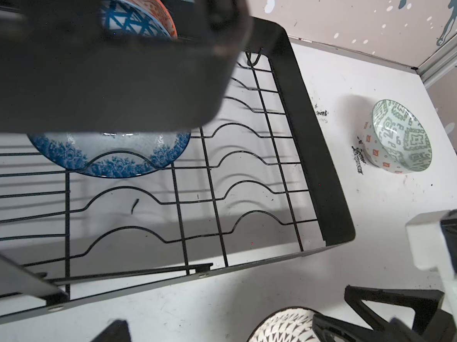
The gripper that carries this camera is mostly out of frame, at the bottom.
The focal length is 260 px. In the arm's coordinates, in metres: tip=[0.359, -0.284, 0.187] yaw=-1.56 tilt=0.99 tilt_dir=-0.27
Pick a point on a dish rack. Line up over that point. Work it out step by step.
Dish rack: at (247, 204)
Going straight down, the gripper lands at: (177, 328)
Error right in the picture ≈ 0.064 m
Error up in the picture ≈ 0.121 m
Picture right, in the arm's axes = (cos(yaw), sin(yaw)) = (cos(-1.56), sin(-1.56)) = (0.011, -1.000)
Picture up, in the arm's axes = (-sin(yaw), cos(yaw)) = (1.000, 0.011)
Move = error right × picture right + error up × picture up = 0.064 × (0.011, -1.000) + 0.121 × (1.000, 0.011) = (0.122, -0.063) m
New position = tip + move = (0.359, -0.284) + (0.122, -0.063) = (0.481, -0.347) m
Length of the move = √(0.122² + (-0.063)²) = 0.137 m
Lined up to begin with (within 0.02 m)? 0.137 ≥ 0.02, so no
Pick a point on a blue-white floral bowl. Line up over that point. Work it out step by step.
Blue-white floral bowl: at (72, 149)
Going straight down, the gripper lands at: (177, 328)
Error right in the picture ≈ -0.112 m
Error up in the picture ≈ 0.130 m
Picture right, in the arm's axes = (cos(yaw), sin(yaw)) = (cos(-1.56), sin(-1.56)) = (0.011, -1.000)
Picture up, in the arm's axes = (-sin(yaw), cos(yaw)) = (1.000, 0.011)
Move = error right × picture right + error up × picture up = -0.112 × (0.011, -1.000) + 0.130 × (1.000, 0.011) = (0.129, 0.113) m
New position = tip + move = (0.359, -0.284) + (0.129, 0.113) = (0.488, -0.171) m
Length of the move = √(0.129² + 0.113²) = 0.171 m
Lined up to begin with (within 0.02 m)? 0.171 ≥ 0.02, so no
